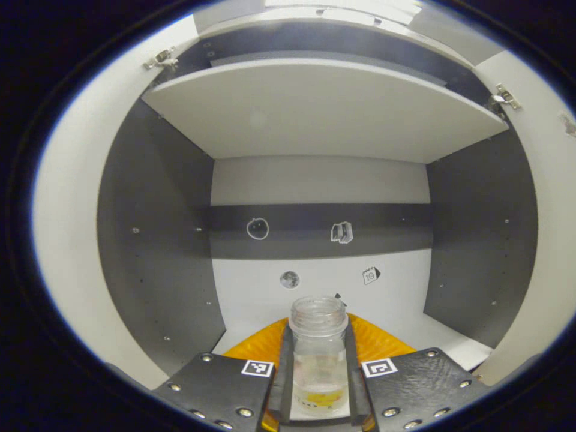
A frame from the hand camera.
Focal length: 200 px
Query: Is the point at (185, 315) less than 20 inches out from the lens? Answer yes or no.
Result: Yes
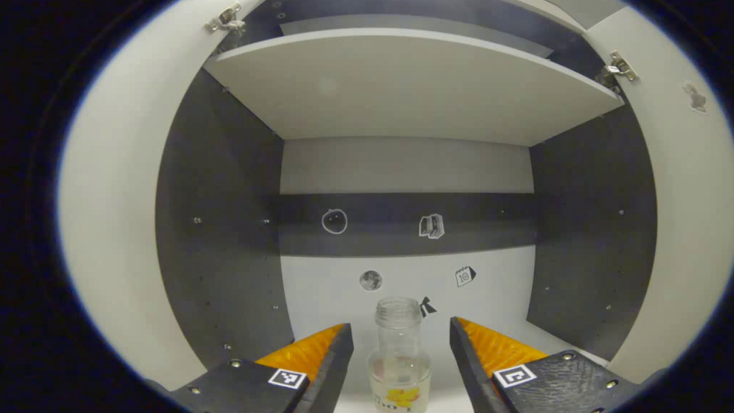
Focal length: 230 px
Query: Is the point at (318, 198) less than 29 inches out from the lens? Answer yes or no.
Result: Yes
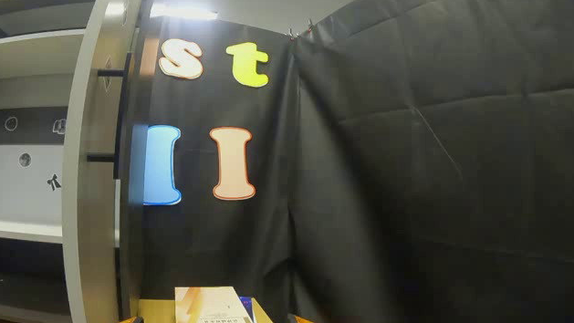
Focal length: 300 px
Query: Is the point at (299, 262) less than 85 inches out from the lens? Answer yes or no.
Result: Yes
